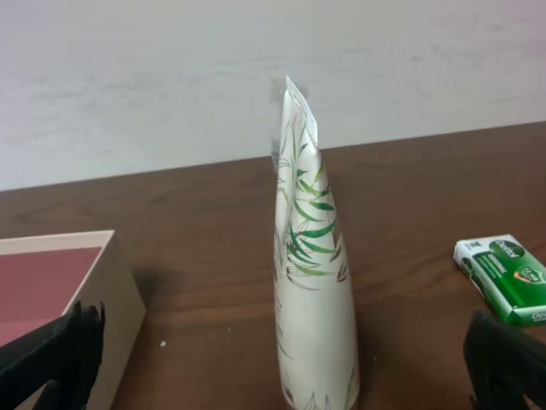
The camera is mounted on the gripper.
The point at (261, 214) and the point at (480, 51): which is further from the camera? The point at (480, 51).
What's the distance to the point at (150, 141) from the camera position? 0.579 metres.
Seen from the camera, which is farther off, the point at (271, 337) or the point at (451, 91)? The point at (451, 91).
